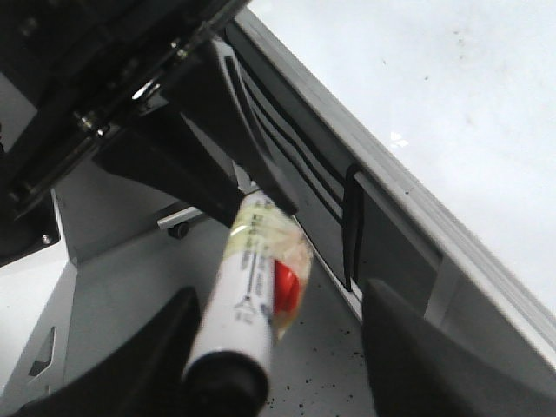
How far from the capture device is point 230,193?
0.566 ft

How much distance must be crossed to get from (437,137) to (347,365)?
89.8 cm

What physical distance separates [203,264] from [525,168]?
44.33 inches

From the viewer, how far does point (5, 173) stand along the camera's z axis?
16.5 centimetres

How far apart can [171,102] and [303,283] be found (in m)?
0.076

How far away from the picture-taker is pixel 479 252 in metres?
0.247

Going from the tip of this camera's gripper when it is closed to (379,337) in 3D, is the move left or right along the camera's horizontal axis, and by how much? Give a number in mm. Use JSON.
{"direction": "right", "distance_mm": 22}

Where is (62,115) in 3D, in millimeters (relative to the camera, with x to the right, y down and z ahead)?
(-74, -28, 145)

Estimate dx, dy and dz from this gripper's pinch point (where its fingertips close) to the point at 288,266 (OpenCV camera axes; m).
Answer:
(0.001, -0.013, 0.004)

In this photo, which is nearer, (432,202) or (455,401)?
(455,401)

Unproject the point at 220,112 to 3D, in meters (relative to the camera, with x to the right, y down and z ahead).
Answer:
(-0.022, -0.031, 0.150)

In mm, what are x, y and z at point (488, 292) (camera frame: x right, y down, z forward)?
(114, 51, 237)

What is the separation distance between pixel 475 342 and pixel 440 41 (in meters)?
0.255

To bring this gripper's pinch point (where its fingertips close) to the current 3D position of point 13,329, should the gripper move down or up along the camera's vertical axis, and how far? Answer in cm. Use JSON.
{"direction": "down", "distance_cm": 8.6}

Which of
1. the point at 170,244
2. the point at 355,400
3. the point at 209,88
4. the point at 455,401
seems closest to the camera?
the point at 455,401

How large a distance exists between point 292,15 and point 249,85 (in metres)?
0.286

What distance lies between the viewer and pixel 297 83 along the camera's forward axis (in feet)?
1.230

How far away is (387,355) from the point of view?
0.093 meters

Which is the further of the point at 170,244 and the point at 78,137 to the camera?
the point at 170,244

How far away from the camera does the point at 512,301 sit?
229 mm

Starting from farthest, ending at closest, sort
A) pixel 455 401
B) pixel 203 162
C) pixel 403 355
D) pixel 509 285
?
pixel 509 285, pixel 203 162, pixel 403 355, pixel 455 401

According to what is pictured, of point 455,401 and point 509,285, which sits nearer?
point 455,401

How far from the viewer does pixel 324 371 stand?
1051mm

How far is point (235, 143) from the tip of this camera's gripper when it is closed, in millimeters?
67

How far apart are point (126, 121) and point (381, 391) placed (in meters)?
0.113

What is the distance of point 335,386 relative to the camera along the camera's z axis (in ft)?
3.363

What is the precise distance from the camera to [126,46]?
0.132 metres
